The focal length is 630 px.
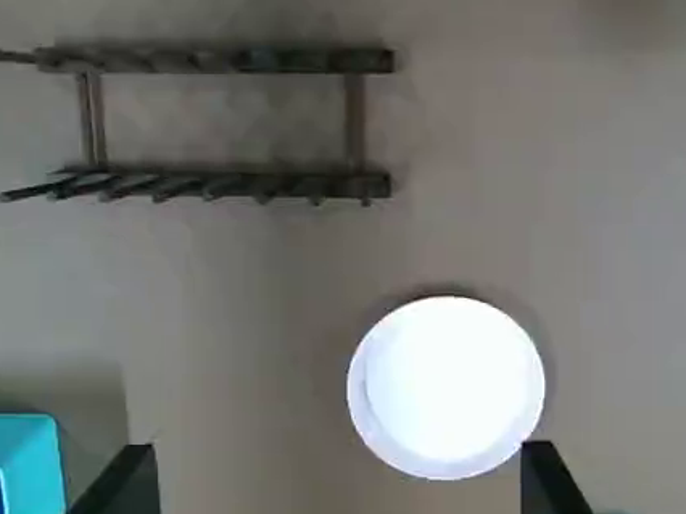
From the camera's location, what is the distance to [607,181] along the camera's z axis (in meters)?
0.541

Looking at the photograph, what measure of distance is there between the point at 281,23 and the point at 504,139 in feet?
0.722

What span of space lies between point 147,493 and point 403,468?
510 mm

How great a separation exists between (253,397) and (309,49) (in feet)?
1.091

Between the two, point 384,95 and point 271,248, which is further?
point 271,248

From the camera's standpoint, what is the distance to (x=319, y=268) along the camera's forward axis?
584 millimetres

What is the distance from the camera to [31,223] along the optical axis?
0.597 metres

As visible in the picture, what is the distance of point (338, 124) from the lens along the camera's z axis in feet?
1.807

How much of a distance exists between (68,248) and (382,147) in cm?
31.0

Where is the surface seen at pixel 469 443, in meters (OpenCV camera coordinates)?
(0.124, 0.183, 0.613)

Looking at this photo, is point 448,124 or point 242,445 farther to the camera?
point 242,445

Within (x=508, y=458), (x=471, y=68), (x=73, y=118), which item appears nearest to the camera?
(x=471, y=68)

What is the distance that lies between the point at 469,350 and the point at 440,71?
10.17 inches

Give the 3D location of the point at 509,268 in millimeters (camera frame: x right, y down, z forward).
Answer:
(154, 10, 568)

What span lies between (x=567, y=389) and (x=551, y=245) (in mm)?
143

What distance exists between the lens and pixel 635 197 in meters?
0.542

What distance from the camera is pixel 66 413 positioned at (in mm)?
641

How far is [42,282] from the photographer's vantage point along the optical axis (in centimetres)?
61.0

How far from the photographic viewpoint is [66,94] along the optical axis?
565 millimetres

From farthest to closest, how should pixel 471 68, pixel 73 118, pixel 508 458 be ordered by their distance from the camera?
pixel 508 458 > pixel 73 118 > pixel 471 68

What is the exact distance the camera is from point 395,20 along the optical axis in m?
0.525

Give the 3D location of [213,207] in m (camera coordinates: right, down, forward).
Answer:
(-0.118, -0.046, 0.579)

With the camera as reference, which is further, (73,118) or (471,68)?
(73,118)
